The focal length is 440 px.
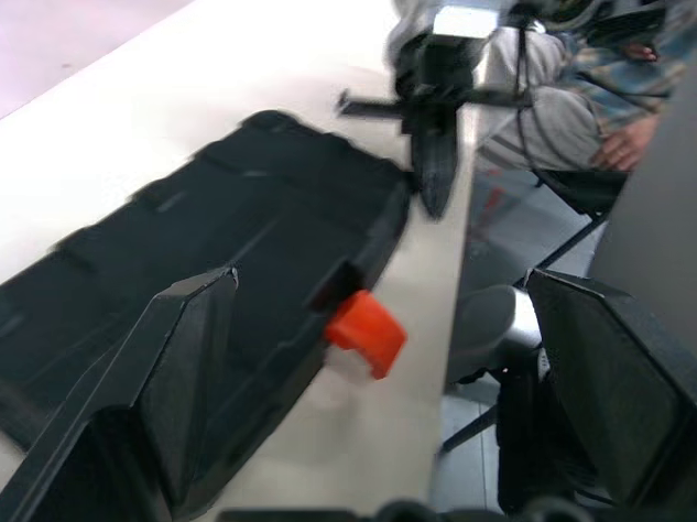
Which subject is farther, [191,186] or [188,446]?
[191,186]

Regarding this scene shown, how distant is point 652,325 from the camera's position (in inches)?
2.78

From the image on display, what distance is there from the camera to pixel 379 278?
27.8 centimetres

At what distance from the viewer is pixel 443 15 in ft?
0.83

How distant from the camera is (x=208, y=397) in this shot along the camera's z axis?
0.270 feet

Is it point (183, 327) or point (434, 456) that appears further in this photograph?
point (434, 456)

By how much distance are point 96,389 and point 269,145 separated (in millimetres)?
256

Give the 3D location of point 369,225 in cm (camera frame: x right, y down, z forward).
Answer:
(1.2, -2.1, 25.1)

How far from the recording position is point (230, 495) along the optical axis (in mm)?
193

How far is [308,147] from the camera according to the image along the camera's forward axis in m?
0.30

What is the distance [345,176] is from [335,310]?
96mm

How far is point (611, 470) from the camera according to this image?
0.07 meters

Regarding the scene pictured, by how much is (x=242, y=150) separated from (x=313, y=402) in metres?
0.17

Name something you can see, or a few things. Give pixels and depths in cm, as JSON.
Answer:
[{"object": "seated person", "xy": [590, 95], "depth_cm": 102.2}]

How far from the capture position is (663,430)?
2.43 inches

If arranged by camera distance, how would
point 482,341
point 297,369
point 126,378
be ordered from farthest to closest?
point 482,341, point 297,369, point 126,378

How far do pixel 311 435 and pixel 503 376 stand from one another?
0.27m

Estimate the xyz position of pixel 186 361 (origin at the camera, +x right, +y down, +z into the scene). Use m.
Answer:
(-0.027, 0.017, 0.072)
